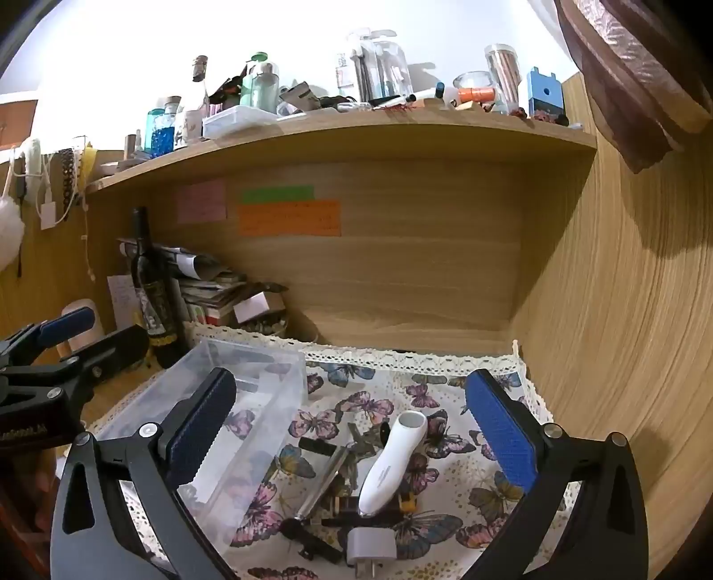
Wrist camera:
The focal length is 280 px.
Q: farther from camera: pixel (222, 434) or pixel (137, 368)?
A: Pixel (137, 368).
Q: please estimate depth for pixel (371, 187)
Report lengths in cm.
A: Approximately 43.2 cm.
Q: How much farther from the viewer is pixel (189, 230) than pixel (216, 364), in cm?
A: Approximately 15.6 cm.
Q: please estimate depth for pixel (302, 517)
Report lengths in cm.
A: Approximately 19.0 cm.
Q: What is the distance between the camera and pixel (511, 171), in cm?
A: Approximately 36.2 cm.
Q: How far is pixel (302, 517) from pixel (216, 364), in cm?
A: Approximately 26.7 cm.
